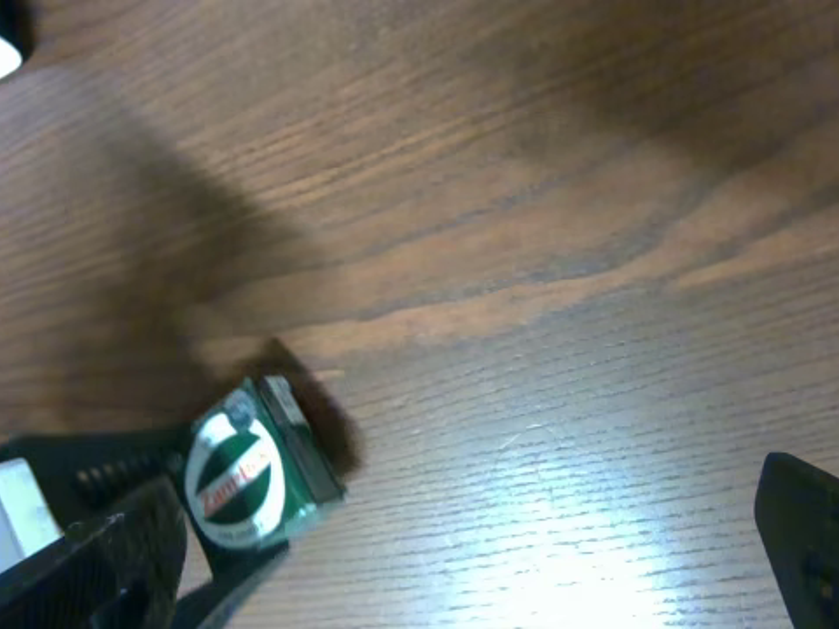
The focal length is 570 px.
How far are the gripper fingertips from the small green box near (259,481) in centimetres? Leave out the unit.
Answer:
16.3
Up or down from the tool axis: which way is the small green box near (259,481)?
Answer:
down
